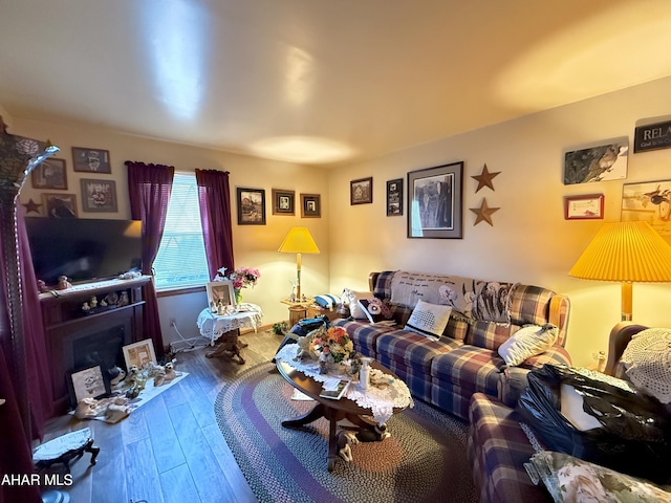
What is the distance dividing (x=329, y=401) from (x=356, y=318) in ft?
5.25

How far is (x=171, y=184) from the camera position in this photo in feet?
10.8

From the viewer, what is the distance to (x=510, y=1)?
1.26 meters

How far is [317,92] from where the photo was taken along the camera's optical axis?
82.6 inches

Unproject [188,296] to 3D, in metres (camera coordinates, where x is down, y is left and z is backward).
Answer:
(0.55, 1.83, -3.54)

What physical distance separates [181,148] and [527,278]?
3.98 m

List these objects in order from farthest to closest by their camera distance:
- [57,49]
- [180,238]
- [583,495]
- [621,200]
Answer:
[180,238] → [621,200] → [57,49] → [583,495]

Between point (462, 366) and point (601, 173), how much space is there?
184 cm

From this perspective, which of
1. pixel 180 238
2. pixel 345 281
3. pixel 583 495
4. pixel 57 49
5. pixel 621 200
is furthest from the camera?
pixel 345 281

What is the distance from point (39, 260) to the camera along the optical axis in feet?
7.70

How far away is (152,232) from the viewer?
3.15 metres

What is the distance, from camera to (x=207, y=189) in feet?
11.6

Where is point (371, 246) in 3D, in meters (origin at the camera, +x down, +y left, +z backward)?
(-0.07, -0.53, -4.18)

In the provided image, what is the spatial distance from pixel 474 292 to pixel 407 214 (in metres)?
1.33

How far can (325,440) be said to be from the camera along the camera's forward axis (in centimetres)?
201

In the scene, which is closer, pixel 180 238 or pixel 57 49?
pixel 57 49

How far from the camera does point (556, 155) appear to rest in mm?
2449

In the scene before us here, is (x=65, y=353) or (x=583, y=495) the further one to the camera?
(x=65, y=353)

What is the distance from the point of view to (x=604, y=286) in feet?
7.39

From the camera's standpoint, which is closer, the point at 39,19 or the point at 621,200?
the point at 39,19

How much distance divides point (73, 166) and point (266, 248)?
2222mm

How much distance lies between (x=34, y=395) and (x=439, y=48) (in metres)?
3.51

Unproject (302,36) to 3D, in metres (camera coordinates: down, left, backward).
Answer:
(-1.12, 0.17, -1.49)
